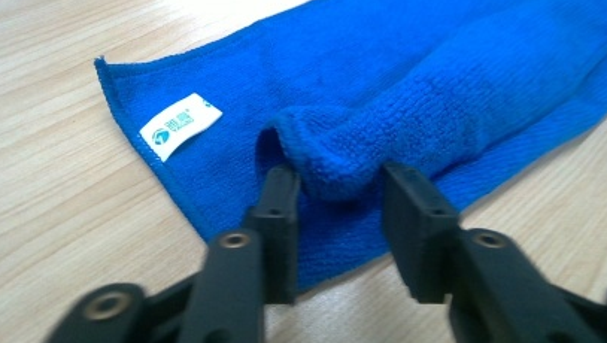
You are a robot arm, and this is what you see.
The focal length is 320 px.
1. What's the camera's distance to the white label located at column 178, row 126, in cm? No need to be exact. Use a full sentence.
The camera is separated from the white label located at column 178, row 126 by 15 centimetres.
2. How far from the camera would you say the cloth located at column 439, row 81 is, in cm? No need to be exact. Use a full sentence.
In this image, the depth of the cloth located at column 439, row 81 is roughly 12 centimetres.
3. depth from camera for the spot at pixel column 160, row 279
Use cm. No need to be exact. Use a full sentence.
Measured from the camera, the spot at pixel column 160, row 279 is 12 centimetres away.
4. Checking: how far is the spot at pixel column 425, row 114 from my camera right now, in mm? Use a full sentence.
The spot at pixel column 425, row 114 sits 113 millimetres from the camera.
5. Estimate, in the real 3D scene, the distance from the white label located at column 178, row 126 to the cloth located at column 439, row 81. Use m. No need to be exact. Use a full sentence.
Measured in 3D, the distance from the white label located at column 178, row 126 to the cloth located at column 439, row 81 is 0.12 metres.
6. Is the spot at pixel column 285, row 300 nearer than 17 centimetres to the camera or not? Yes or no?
yes
